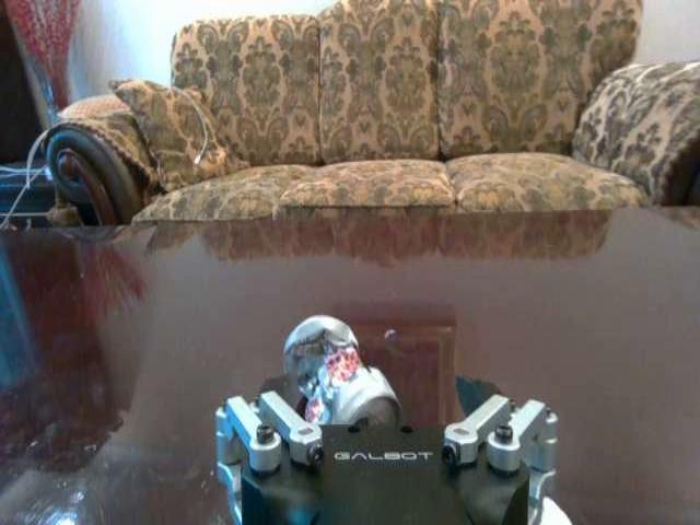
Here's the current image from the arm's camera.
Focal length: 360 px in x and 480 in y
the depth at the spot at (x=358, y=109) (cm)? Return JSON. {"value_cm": 152.0}
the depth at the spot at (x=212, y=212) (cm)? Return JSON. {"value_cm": 111.8}
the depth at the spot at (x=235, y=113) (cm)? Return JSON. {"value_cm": 160.6}
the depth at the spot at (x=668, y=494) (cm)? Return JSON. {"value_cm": 18.8}
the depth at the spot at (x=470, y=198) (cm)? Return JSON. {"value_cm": 99.3}
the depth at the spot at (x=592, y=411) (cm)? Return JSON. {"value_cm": 24.1}
